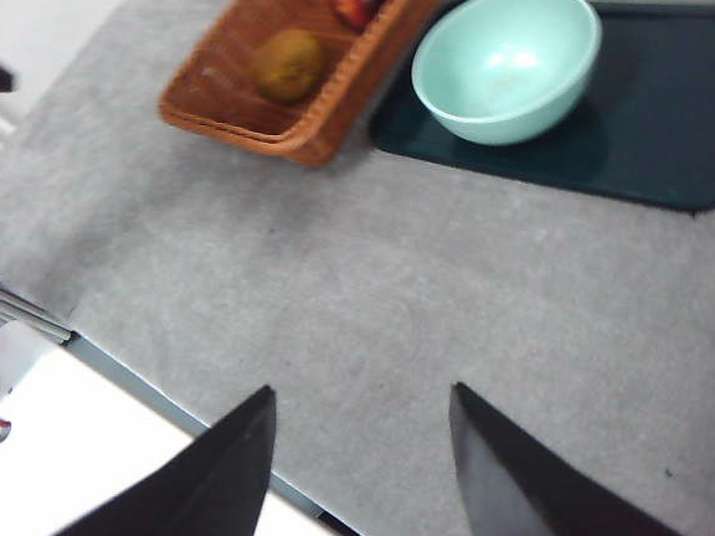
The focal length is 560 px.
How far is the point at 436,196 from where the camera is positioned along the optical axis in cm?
41.2

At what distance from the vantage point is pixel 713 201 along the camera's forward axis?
12.68 inches

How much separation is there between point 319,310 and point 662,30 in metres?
0.314

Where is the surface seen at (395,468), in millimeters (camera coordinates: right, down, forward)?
(22, 119, 332)

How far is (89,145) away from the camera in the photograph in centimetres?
63.7

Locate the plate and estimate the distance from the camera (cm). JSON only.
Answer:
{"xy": [673, 135], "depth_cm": 35.4}

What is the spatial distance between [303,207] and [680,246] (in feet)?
0.889

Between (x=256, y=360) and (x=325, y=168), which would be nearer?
(x=256, y=360)

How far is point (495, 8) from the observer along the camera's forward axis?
0.406m

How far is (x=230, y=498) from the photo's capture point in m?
0.092

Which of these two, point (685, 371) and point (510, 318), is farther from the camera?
point (510, 318)

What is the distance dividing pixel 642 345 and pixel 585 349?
29 mm

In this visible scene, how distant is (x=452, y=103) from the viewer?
414mm

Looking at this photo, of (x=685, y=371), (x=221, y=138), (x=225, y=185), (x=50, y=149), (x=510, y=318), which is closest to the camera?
(x=685, y=371)

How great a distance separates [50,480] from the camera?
1.418ft

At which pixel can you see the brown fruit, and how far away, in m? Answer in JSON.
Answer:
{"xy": [289, 63], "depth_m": 0.480}

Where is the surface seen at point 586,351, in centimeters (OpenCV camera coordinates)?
(13.0, 4.8, 31.8)

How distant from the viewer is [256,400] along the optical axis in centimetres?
11.3

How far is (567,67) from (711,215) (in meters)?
0.139

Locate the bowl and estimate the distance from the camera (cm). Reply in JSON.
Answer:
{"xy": [508, 60], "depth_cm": 42.5}
